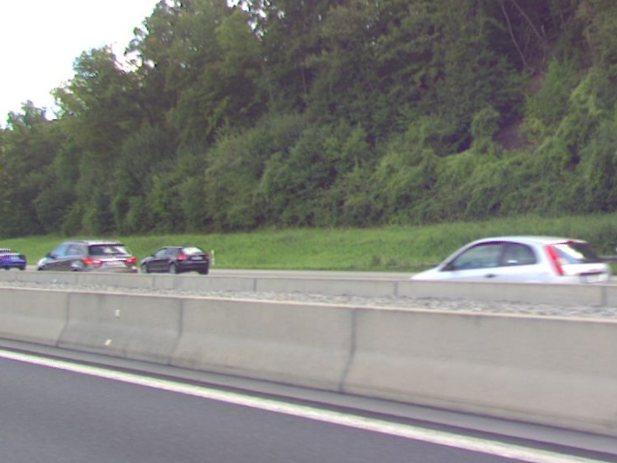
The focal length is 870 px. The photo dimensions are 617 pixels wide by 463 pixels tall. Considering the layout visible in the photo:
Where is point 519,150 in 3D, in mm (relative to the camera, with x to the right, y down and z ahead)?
(15950, -5996, 64244)

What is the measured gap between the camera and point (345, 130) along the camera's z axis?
72.4 metres

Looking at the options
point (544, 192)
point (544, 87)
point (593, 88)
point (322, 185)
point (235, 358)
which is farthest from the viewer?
point (322, 185)

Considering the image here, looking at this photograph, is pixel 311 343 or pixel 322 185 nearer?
pixel 311 343

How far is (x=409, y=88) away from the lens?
76.3 metres

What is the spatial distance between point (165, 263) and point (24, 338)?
1136cm

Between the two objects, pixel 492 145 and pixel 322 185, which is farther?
pixel 322 185

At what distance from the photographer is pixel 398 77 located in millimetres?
75700

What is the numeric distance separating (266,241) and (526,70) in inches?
1007

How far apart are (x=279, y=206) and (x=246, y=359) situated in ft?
209

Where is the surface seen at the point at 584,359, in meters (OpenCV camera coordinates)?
(2.20, 1.00, 6.70)

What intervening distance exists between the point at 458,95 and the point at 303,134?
1595 centimetres

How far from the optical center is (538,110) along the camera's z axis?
6163cm

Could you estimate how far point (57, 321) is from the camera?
48.9 ft

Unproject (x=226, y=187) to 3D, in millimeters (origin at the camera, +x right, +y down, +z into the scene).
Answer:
(-6845, -3748, 79114)

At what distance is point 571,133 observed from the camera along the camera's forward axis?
54.9 meters

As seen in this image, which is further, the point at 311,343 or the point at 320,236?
the point at 320,236

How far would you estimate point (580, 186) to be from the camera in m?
50.9

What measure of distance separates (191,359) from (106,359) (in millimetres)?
2159

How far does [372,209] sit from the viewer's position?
64.6 meters

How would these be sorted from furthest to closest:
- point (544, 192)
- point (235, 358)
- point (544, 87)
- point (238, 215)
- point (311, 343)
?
point (238, 215) → point (544, 87) → point (544, 192) → point (235, 358) → point (311, 343)

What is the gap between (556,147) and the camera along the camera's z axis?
54.9 metres

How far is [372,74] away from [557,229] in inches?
1471
